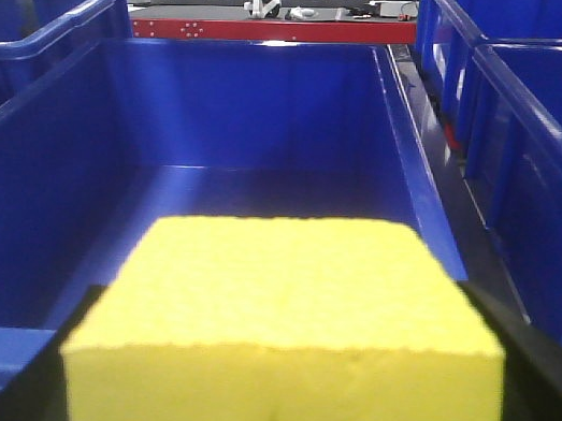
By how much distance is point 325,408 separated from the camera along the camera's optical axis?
2.73 inches

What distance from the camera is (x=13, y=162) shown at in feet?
1.472

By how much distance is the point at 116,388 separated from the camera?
0.228ft

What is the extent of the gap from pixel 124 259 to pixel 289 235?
473 mm

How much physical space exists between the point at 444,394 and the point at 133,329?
41 mm

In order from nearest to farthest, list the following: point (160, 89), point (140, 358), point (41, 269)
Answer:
point (140, 358)
point (41, 269)
point (160, 89)

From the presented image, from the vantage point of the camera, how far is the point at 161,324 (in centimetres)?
7.2

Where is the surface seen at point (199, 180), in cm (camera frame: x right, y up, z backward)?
(-10.3, 3.7, -66.9)

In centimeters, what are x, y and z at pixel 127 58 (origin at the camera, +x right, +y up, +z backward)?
(-18.4, 18.3, -62.8)

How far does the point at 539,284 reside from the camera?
0.448 m

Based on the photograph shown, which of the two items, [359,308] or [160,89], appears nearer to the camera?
[359,308]

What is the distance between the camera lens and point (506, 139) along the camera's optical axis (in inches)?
19.54

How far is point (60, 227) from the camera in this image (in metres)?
0.534

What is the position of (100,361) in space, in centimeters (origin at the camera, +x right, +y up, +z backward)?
(-2.3, -1.9, -6.9)

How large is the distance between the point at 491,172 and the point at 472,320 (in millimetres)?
538

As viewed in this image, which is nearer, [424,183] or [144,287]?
[144,287]

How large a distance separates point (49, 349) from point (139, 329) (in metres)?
0.031

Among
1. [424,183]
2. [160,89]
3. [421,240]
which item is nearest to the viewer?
[421,240]

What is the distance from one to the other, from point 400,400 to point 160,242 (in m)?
0.050

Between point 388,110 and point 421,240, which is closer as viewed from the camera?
point 421,240

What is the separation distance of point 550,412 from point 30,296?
0.480 meters

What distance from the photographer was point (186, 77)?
639mm

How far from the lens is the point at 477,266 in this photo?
51.8cm
